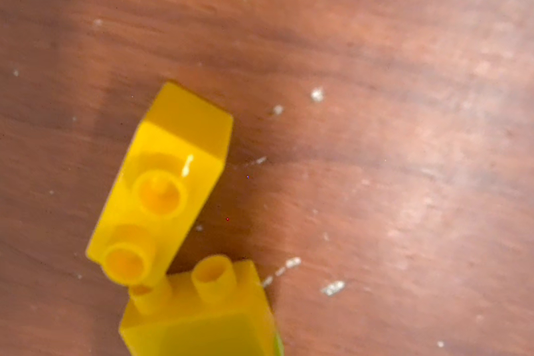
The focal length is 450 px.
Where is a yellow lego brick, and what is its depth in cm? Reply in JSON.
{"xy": [170, 171], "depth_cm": 7.8}
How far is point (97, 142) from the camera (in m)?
0.101
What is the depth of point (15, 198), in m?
0.113
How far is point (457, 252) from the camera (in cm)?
10.0
